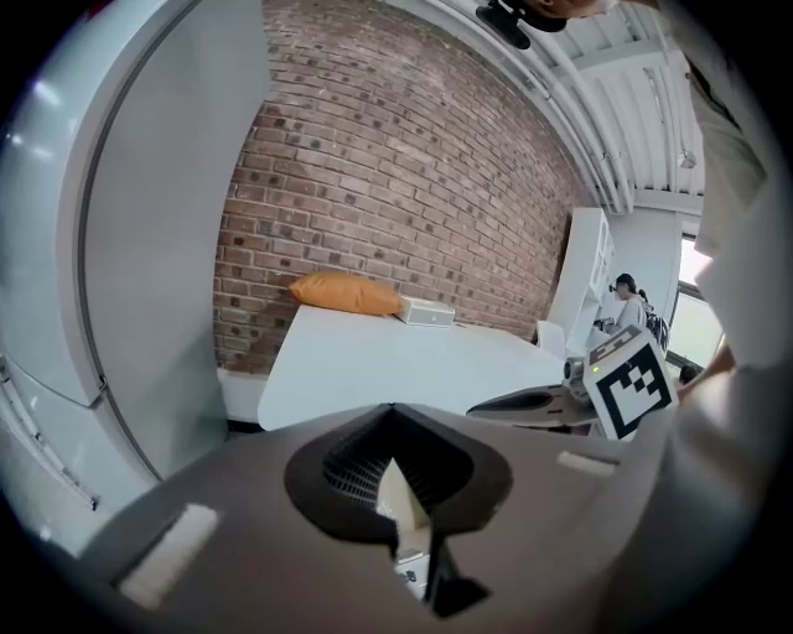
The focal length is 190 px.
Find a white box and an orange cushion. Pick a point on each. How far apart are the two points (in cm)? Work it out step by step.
White box: at (416, 311), depth ≈ 69.4 cm
Orange cushion: at (328, 289), depth ≈ 56.4 cm
Offset across the image ≈ 29.6 cm
Depth offset = 69.4 - 56.4 = 13.0 cm
Distance = √(offset across the image² + depth offset²) = √(29.6² + 13.0²) = 32.3 cm
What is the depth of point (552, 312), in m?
1.32
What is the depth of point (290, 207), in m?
0.58
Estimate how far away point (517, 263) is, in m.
1.10
